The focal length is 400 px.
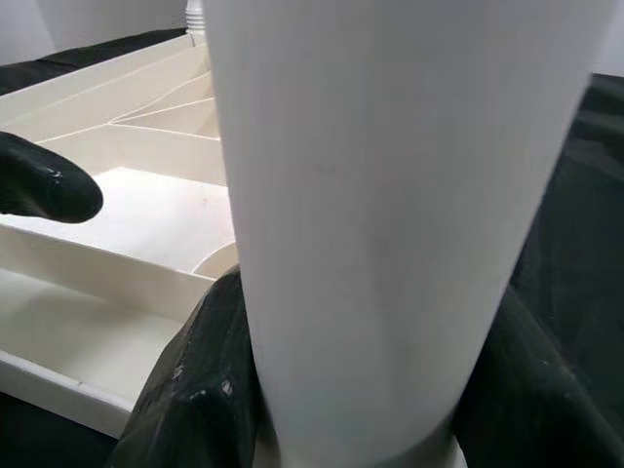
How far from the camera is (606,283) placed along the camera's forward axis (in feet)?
0.652

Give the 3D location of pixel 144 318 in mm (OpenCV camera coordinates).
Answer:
(-81, 44, 189)

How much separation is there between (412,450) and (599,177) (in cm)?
32.1

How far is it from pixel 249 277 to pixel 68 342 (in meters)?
0.163

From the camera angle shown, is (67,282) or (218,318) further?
(67,282)

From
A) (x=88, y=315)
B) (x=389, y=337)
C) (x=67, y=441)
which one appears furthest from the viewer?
(x=88, y=315)

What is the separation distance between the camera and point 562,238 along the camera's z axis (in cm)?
22.9

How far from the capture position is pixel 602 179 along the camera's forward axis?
0.972 ft

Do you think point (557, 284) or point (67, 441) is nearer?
point (67, 441)

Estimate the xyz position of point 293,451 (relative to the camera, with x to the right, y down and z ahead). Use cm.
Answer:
(-0.3, 3.7, 6.4)

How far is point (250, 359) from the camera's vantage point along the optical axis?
0.200ft

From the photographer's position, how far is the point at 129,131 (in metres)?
0.290

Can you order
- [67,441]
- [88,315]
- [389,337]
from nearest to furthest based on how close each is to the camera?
[389,337] < [67,441] < [88,315]

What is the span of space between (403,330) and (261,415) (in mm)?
30

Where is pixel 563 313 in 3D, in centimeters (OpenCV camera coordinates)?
(11.5, 4.0, 18.0)

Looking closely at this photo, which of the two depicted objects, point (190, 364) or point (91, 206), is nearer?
point (190, 364)

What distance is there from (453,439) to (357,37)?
6.4 cm

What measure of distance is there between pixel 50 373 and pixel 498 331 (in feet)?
0.433

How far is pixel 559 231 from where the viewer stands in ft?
0.770

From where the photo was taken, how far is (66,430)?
0.129 m

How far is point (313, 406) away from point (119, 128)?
29.2 cm

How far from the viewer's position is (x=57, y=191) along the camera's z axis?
0.119 metres

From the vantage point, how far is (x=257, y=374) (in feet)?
0.205
